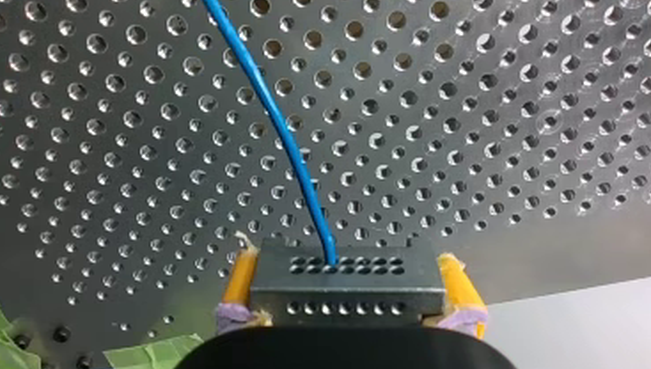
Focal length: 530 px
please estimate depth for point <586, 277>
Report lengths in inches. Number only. 13.2
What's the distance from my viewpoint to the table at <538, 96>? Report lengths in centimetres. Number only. 26.8
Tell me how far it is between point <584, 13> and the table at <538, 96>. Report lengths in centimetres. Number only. 4.3
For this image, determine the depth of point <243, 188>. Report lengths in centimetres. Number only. 29.7
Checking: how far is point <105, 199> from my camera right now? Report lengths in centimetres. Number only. 30.1
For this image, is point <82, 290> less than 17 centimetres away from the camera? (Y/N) N
